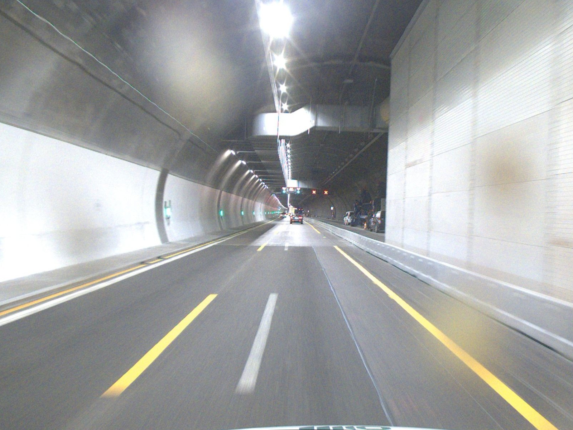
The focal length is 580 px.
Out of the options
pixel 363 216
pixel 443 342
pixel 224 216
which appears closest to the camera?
pixel 443 342

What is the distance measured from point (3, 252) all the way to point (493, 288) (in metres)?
9.39

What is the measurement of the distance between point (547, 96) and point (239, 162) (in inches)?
1466

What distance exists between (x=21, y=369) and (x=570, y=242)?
23.1 ft

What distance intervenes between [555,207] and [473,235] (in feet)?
13.1

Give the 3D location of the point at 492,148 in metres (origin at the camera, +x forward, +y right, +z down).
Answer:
(11.39, 4.13, -1.27)

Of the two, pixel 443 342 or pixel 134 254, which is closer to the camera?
pixel 443 342

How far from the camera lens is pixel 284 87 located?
94.3ft

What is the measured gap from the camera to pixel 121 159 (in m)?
19.4

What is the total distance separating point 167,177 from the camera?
2661 cm

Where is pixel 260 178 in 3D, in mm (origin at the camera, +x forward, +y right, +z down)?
(69543, -3161, -4093)

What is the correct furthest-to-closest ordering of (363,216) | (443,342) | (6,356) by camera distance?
(363,216), (443,342), (6,356)

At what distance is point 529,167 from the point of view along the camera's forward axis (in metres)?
9.59

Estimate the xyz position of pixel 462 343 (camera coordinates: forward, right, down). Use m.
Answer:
(6.76, 2.08, 1.45)

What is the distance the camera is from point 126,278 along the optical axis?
13.7 meters

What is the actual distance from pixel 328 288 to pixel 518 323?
4594 millimetres

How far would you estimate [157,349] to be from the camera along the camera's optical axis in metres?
6.56

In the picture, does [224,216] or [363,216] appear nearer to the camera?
[224,216]

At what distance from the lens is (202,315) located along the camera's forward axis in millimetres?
8687

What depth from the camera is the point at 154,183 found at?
24541 millimetres

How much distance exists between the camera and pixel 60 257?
14.5m

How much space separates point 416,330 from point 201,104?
18.2m

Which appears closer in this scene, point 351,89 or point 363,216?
point 351,89
